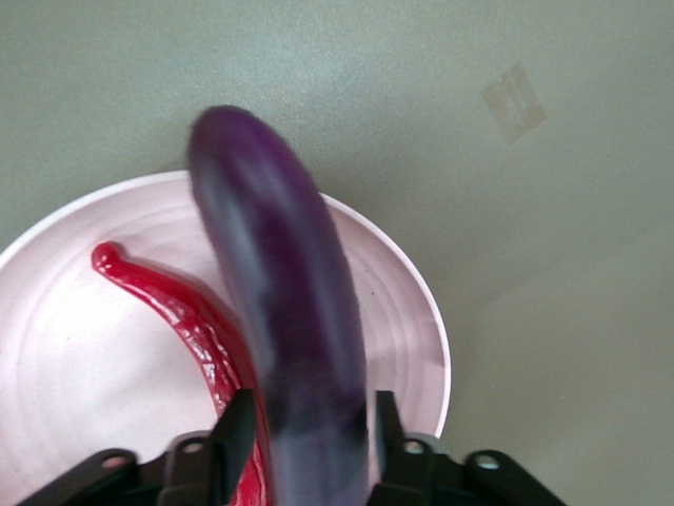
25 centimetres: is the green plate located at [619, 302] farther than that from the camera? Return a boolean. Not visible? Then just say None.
None
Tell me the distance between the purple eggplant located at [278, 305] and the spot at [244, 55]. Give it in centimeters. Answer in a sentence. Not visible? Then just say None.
The straight-line distance between the purple eggplant located at [278, 305] and the spot at [244, 55] is 10.0 centimetres.
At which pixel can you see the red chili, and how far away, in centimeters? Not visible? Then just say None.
[174, 312], 16.9 centimetres
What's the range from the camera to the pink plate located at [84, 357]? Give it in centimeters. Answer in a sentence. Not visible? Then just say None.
From the viewpoint of this photo, the pink plate located at [84, 357] is 17.4 centimetres away.
